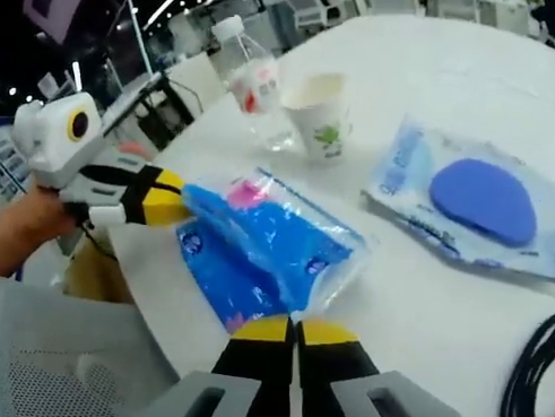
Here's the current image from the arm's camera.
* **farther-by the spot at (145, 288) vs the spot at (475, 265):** 12.1 cm
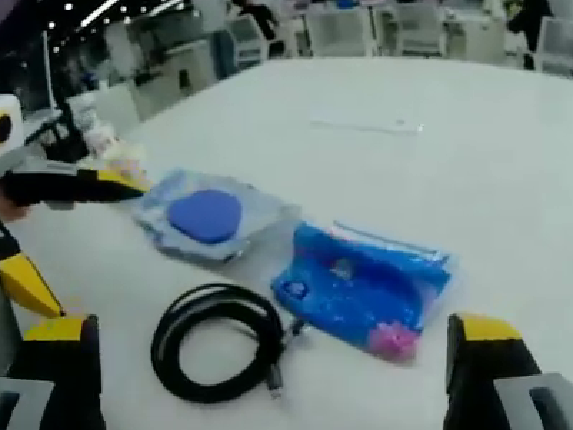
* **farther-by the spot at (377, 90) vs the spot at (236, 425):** 46.3 cm
